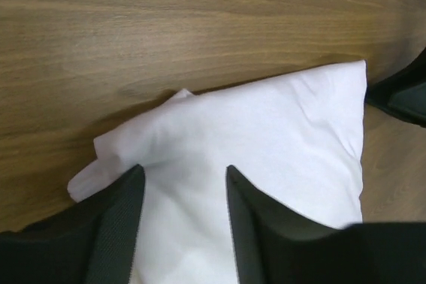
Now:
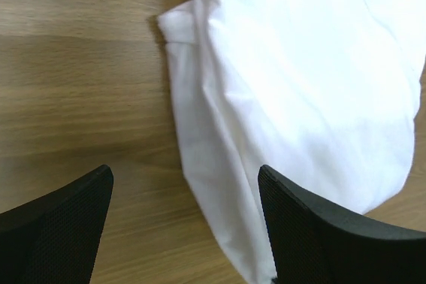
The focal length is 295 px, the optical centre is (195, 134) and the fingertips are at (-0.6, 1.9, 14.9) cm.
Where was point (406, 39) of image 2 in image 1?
[343, 132]
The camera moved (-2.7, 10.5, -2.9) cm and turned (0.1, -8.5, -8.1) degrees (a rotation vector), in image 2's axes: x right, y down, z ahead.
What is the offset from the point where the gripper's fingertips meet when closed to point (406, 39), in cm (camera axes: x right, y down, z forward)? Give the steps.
Match in image 1: (343, 132)
Lens distortion: small
Without the rotation = (343, 132) rotated by (-0.1, 8.5, 8.1) degrees = (401, 158)
Parallax in y = 158 - 39 = 119 px
Pixels from centre = 158 - 134 = 24 px
Depth = (focal length * move down - pixels from centre * move ahead) / parallax = (295 * 10.5 - 24 * (-2.9)) / 119 = (3097.5 - (-69.6)) / 119 = 3167.1 / 119 = 26.6 cm
Right of the camera ≈ 19.2 cm
Down from the camera ≈ -8.7 cm
From the fingertips = (right, down, depth) - fingertips = (19.2, -8.7, 26.6) - (-0.6, 1.9, 14.9) = (19.8, -10.6, 11.7) cm
Would closing now pinch that exact spot? no
